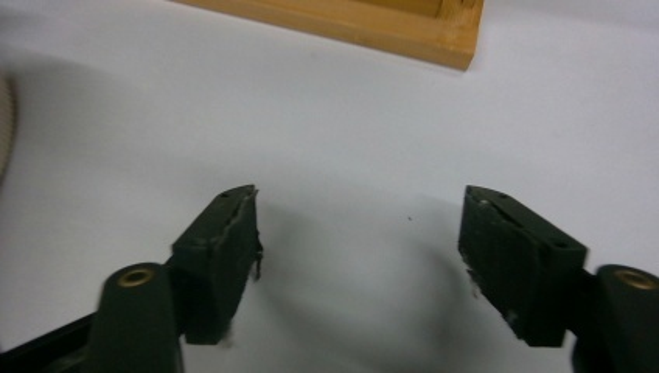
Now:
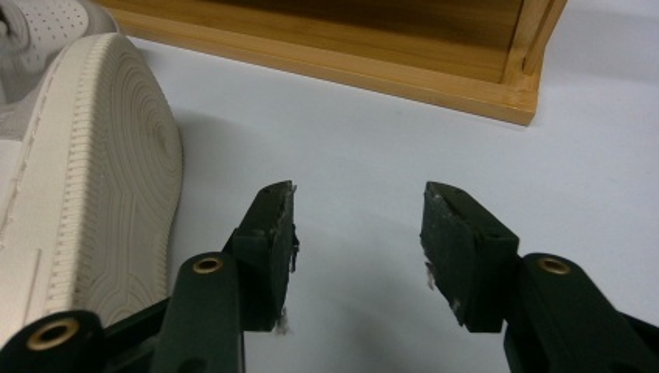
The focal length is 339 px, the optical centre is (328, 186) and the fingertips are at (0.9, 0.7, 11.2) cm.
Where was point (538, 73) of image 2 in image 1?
[480, 6]
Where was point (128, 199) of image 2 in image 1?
out of view
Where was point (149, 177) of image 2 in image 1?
out of view
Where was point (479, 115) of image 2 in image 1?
[408, 58]
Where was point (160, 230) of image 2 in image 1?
out of view
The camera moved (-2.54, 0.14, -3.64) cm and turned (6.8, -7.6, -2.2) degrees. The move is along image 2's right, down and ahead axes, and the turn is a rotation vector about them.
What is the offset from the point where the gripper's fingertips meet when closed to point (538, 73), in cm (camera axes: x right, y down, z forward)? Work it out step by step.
In image 1: (480, 6)
Lens distortion: small
Corrected for the turn = (480, 6) rotated by (-6.8, 7.6, 2.2) degrees = (534, 51)
Shift in y = 51 − 73 = -22 px
Pixels from centre = 51 − 186 = -135 px
Depth = (focal length × move down − pixels from centre × move ahead) / shift = (339 × 0.14 − (-135) × (-3.64)) / (-22) = (47.46 − 491.4) / (-22) = -443.94 / (-22) = 20.2 cm
Right of the camera = (x − centre x) × depth / focal length = (538 − 328) × 20.2 / 339 = 12.5 cm
Down from the camera = (y − centre y) × depth / focal length = (73 − 186) × 20.2 / 339 = -6.7 cm
From the fingertips = (right, down, depth) − fingertips = (12.5, -6.7, 20.2) − (0.9, 0.7, 11.2) = (11.6, -7.4, 9.0) cm
Would closing now pinch that exact spot? no
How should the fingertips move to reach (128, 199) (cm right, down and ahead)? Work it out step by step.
In image 1: out of view, so can't triangulate
Depth by eye ≈ 12.5 cm
Right of the camera = (x − centre x) × depth / focal length = (128 − 328) × 12.5 / 339 = -7.4 cm
Down from the camera = (y − centre y) × depth / focal length = (199 − 186) × 12.5 / 339 = 0.5 cm
From the fingertips = (right, down, depth) − fingertips = (-7.4, 0.5, 12.5) − (0.9, 0.7, 11.2) = (-8.3, -0.2, 1.3) cm
Would closing now pinch that exact spot? no
